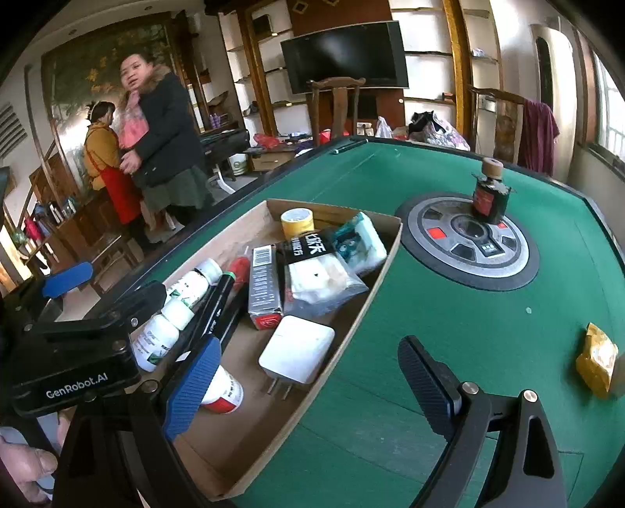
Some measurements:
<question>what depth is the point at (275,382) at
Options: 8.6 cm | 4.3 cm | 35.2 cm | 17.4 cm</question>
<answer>17.4 cm</answer>
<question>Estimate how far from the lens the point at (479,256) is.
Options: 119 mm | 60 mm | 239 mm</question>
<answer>239 mm</answer>
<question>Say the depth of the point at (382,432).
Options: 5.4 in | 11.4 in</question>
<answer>5.4 in</answer>
